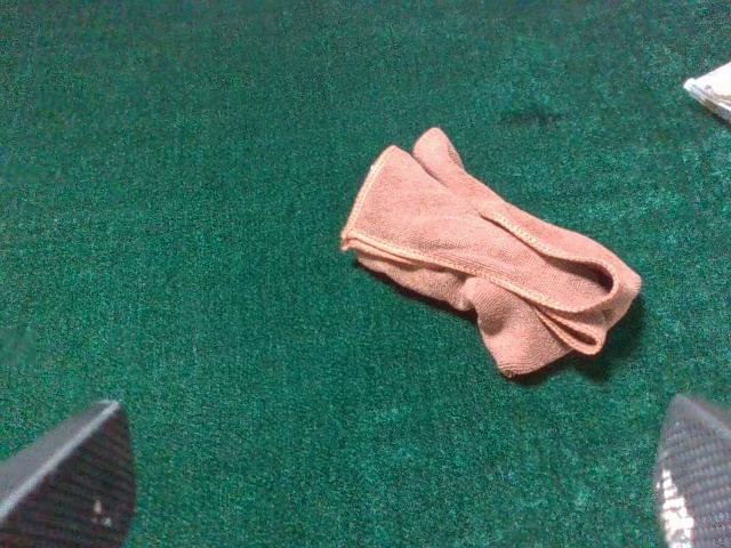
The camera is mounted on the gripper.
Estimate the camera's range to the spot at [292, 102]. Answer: 48.2 cm
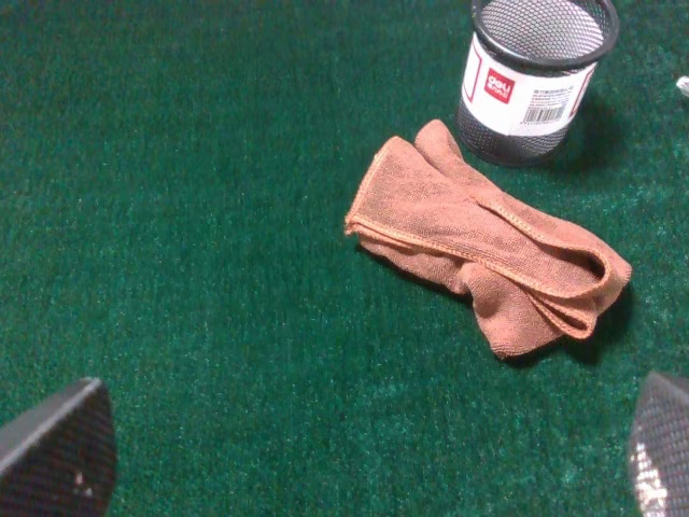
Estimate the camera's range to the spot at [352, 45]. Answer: 52.3 cm
